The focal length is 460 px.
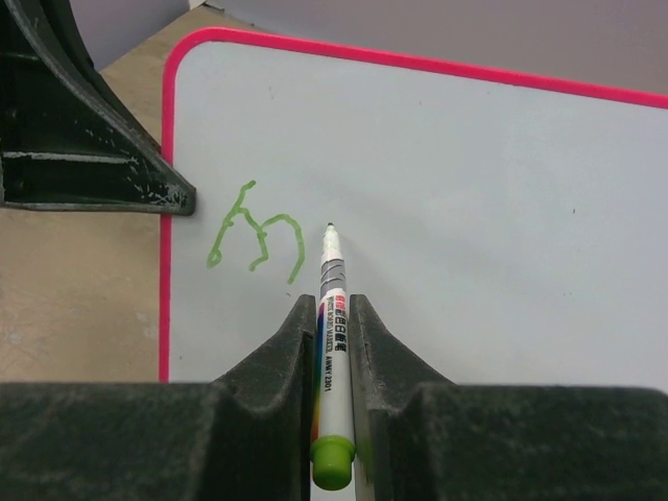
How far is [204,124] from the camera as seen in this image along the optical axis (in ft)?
0.720

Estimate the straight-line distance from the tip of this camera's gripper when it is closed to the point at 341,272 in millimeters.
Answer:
32

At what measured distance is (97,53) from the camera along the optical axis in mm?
599

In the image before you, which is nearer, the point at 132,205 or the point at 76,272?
the point at 132,205

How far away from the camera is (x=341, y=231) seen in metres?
0.235

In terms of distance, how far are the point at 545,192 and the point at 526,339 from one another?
8.4 cm

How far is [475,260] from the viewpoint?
23.8 cm

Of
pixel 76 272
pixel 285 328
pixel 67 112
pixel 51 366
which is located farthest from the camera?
pixel 76 272

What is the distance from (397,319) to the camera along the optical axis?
0.821 feet

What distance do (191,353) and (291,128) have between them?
5.42 inches

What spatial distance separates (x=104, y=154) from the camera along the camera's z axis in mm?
208

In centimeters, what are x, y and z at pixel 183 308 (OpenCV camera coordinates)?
(-8.3, 3.2, 25.0)

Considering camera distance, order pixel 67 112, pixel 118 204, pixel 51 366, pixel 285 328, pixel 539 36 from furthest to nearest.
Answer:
pixel 539 36
pixel 51 366
pixel 118 204
pixel 67 112
pixel 285 328

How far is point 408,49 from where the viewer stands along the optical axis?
609 mm

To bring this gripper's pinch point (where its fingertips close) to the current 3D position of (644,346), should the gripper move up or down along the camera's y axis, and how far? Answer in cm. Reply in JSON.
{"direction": "down", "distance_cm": 3.6}

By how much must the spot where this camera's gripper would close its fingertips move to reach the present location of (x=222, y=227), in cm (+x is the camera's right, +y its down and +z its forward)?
(-5.7, -3.0, 8.6)

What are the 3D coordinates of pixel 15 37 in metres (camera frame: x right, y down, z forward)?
(-0.125, -0.083, 0.178)

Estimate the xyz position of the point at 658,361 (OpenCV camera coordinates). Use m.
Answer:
(0.186, 0.064, 0.255)

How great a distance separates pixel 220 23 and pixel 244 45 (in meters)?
0.553

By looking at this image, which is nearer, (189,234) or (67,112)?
(67,112)

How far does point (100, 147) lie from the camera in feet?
0.677

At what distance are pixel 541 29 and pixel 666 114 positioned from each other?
36.8cm

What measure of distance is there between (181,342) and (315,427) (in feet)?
0.592

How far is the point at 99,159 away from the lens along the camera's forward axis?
207 millimetres

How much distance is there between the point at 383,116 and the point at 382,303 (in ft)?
0.320

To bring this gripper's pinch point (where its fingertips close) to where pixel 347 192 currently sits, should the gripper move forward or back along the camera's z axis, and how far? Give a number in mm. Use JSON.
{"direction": "forward", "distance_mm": 79}
